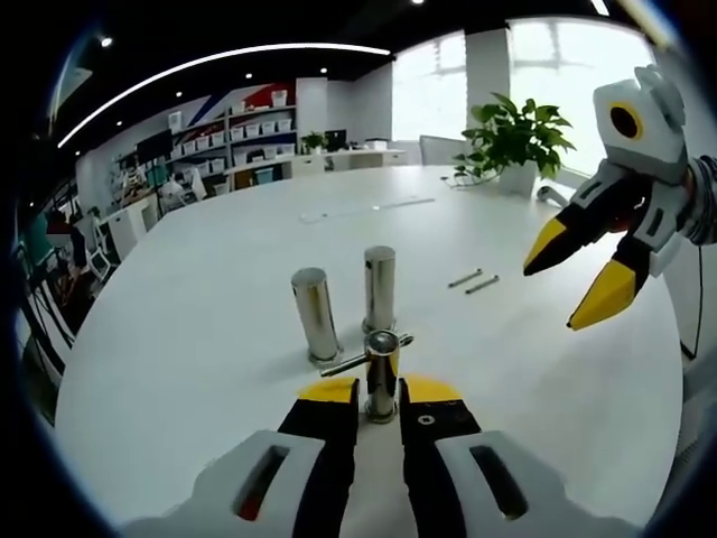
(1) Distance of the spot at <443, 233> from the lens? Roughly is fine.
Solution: Approximately 0.34 metres.
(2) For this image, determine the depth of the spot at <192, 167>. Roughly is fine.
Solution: Approximately 3.33 metres.
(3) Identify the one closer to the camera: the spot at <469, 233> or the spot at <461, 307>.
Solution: The spot at <461, 307>.
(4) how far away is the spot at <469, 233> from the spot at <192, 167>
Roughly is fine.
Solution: Approximately 5.23 metres.
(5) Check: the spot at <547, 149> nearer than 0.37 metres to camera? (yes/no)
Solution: No.
